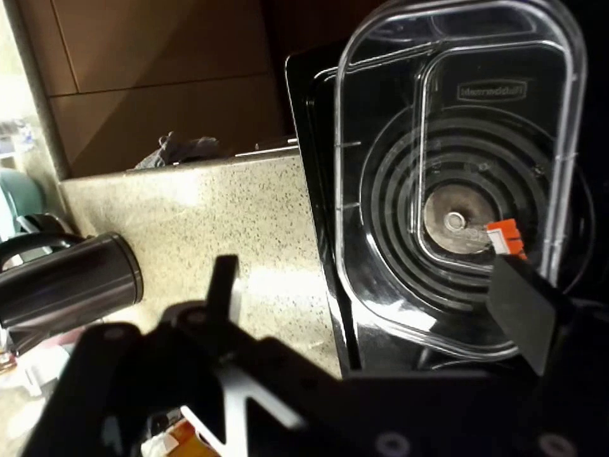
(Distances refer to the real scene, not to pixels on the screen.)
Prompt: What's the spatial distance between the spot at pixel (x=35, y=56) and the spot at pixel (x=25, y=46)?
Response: 33 millimetres

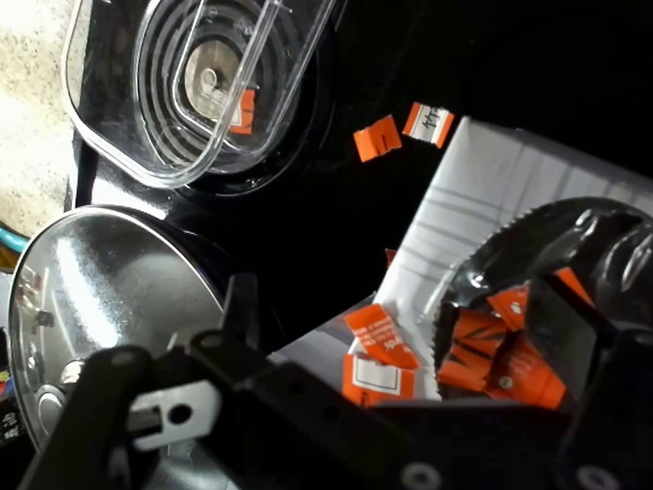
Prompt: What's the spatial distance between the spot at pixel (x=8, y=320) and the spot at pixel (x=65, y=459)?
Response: 403 millimetres

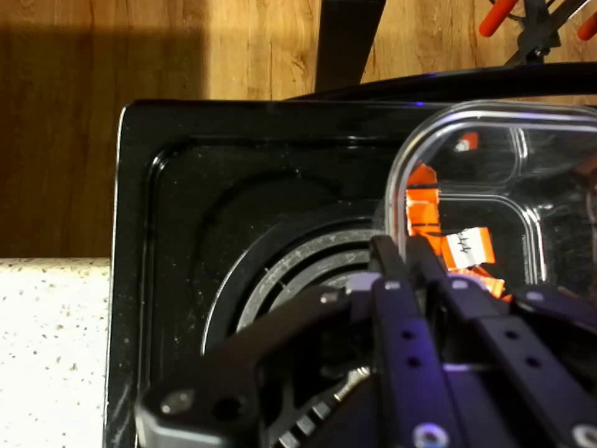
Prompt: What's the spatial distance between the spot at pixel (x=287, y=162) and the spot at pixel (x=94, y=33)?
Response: 1218 millimetres

